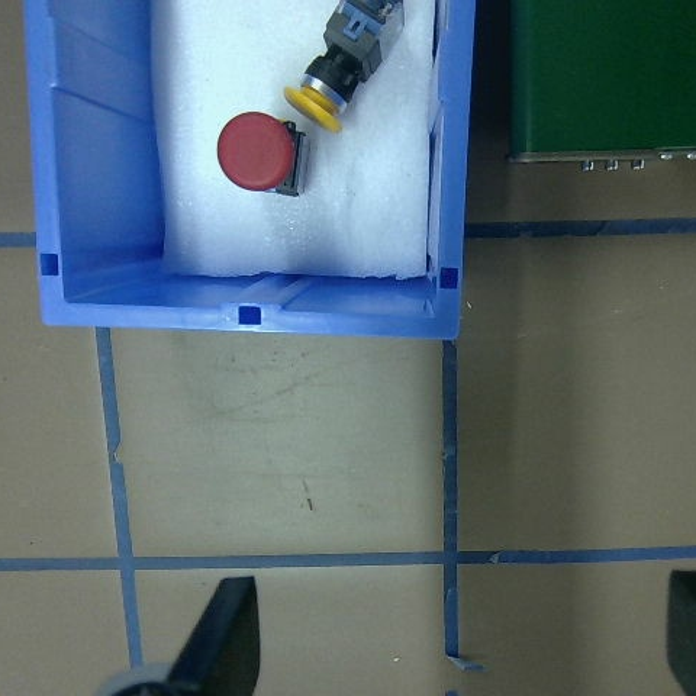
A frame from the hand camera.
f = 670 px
**Question:** I'm aiming for the red-capped button near (254, 144): left or right from here?
**Answer:** left

**Question:** What advance is still needed to bring the fingertips level with the red-capped button near (254, 144)? I need it in m. A rough figure will do. Just the number.
**Answer:** 0.19

